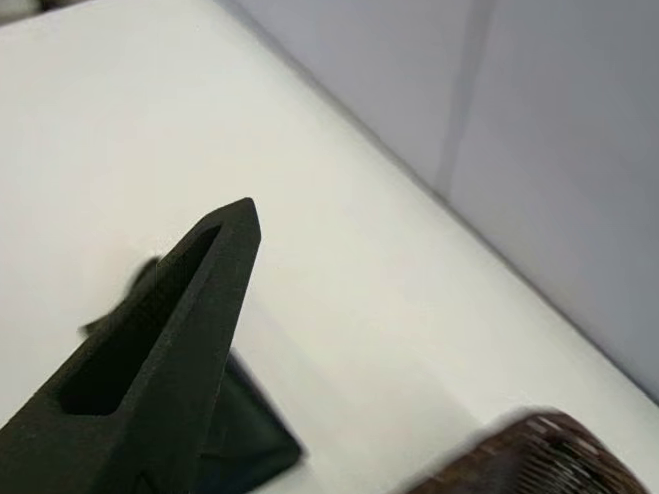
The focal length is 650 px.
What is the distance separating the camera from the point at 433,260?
25.92 inches

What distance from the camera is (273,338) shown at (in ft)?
1.889

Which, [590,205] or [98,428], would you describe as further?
[590,205]

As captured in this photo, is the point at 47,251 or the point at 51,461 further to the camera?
the point at 47,251

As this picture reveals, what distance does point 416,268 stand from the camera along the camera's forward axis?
65.2 centimetres

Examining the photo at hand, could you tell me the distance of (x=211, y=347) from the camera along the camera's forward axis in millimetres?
106

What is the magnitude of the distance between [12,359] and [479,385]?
1.279ft

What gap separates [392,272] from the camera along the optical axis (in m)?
0.648

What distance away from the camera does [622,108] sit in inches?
18.20

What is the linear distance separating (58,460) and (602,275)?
0.534 metres

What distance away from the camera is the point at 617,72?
1.488 ft

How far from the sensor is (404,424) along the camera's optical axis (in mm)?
536

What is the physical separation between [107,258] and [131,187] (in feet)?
0.311

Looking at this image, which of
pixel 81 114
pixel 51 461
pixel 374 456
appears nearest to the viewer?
pixel 51 461

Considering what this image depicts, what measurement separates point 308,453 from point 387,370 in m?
0.107

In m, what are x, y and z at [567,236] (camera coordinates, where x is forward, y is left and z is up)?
(0.553, -0.209, 0.010)

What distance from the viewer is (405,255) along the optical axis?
0.661 metres

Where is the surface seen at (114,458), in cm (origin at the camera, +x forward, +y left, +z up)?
(7.6, 2.5, -2.5)

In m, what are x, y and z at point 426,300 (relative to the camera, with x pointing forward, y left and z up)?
(0.630, -0.096, -0.052)

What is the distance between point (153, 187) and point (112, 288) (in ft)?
0.442

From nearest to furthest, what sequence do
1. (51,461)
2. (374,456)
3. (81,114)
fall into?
(51,461), (374,456), (81,114)

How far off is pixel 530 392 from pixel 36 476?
1.808 feet

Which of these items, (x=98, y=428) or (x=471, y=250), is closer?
(x=98, y=428)
